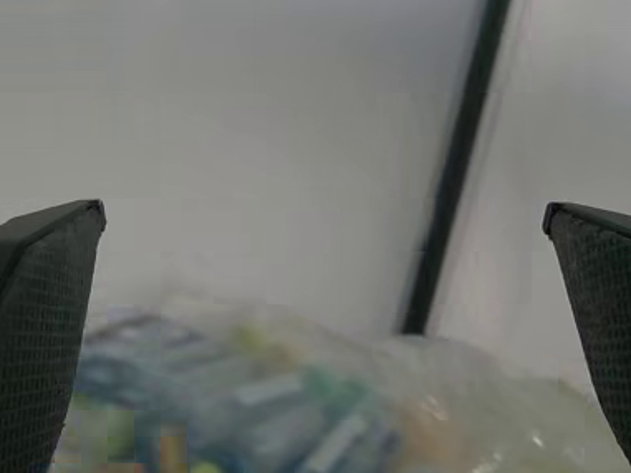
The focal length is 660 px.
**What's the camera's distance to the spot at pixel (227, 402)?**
roughly 44.2 centimeters

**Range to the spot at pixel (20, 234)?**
roughly 8.0 centimeters

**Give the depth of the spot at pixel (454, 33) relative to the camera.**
roughly 85.1 centimeters

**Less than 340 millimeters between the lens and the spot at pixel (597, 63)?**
no

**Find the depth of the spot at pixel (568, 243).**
roughly 10.3 centimeters

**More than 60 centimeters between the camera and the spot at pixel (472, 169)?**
yes

